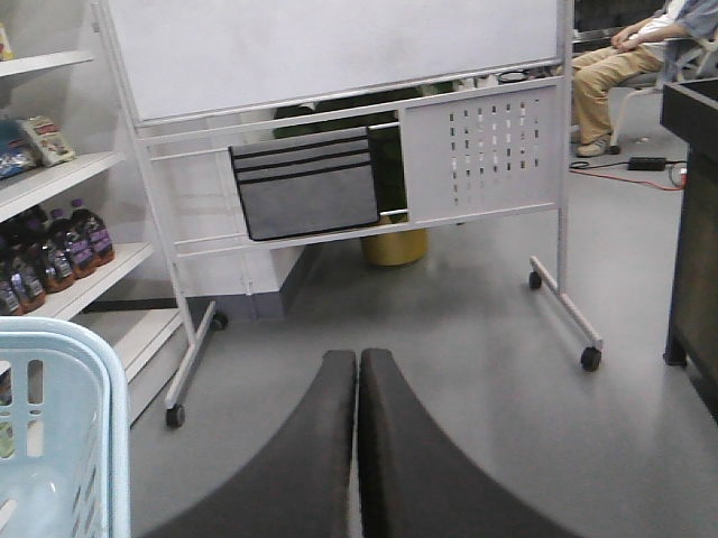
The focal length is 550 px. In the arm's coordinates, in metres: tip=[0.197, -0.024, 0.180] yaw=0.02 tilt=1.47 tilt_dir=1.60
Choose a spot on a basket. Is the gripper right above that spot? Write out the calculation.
Basket: pixel (63, 383)
Where the gripper would land: (357, 390)
Gap right in the picture: about -0.179 m
Gap up in the picture: about 0.161 m
Picture right, in the arm's axes = (cos(yaw), sin(yaw)) = (cos(0.02), sin(0.02)) = (1.000, 0.020)
Picture up, in the arm's axes = (-sin(yaw), cos(yaw)) = (-0.020, 1.000)
Move = gap right * picture right + gap up * picture up = -0.179 * (1.000, 0.020) + 0.161 * (-0.020, 1.000) = (-0.182, 0.157) m
Target = tip + move = (0.197, -0.024) + (-0.182, 0.157) = (0.015, 0.133) m
Distance to move = sqrt((-0.182)^2 + 0.157^2) = 0.240 m
Lined up (within 0.02 m)? 0.240 >= 0.02, so no
